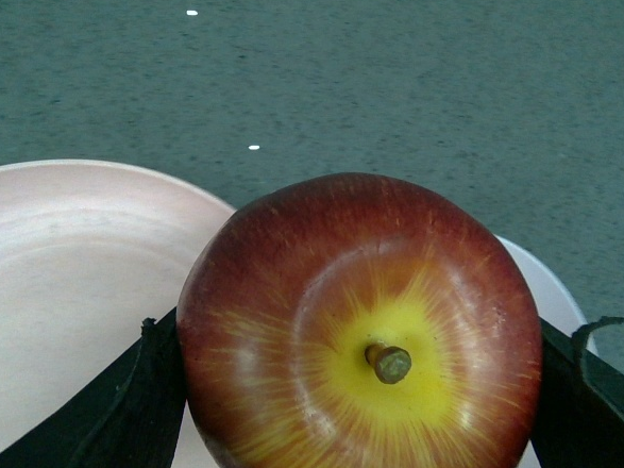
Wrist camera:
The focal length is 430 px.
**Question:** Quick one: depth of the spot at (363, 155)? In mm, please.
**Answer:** 261 millimetres.

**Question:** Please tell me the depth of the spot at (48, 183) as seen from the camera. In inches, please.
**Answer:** 7.3 inches.

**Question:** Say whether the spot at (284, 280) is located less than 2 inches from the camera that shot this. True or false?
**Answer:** False.

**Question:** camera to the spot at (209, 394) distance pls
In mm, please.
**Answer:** 75 millimetres.

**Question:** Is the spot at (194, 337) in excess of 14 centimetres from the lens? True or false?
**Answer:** False.

